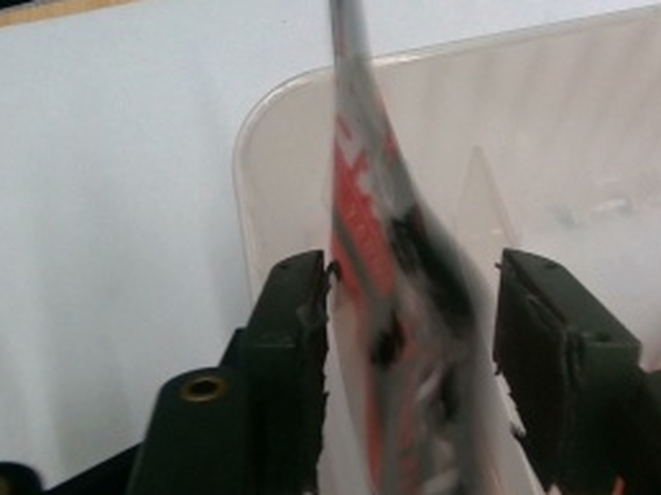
The spot at pixel (8, 151) sits 0.25m from the camera.
Judging by eye, the spot at pixel (371, 14) is 0.28m from the camera.
Judging by eye, the spot at pixel (570, 6) is 0.27m from the camera.
Straight-line distance, the spot at pixel (195, 54) to the spot at pixel (103, 197): 0.08m.
The distance between the lens and the spot at pixel (67, 406) is 0.20m.
